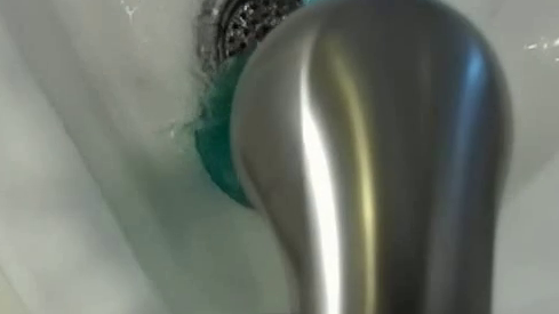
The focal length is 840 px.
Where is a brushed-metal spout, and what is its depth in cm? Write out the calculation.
Pixel: (377, 149)
Opposite edges: (268, 219), (507, 156)
Size in pixels = sqrt((507 - 268)^2 + (219 - 156)^2) = 247 px
Real size: about 4.4 cm
Depth = focal length * real size / size in pixels = 840 * 4.4 / 247 = 15.0 cm
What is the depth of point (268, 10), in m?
0.511
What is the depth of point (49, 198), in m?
0.352
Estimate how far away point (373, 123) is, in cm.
14.3
